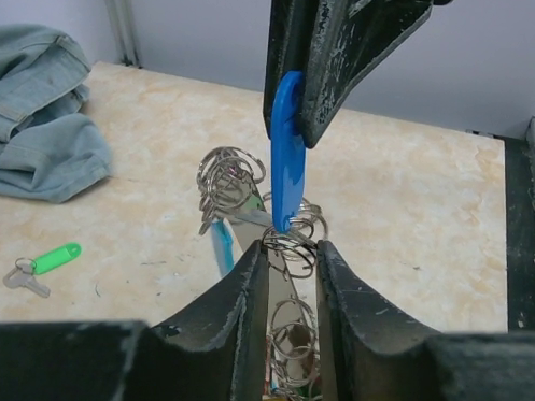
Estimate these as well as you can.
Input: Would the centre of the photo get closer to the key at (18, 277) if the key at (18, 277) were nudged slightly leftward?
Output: no
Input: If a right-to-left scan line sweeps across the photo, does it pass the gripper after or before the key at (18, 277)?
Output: before
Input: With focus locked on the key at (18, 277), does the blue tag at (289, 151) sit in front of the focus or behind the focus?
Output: in front of the focus
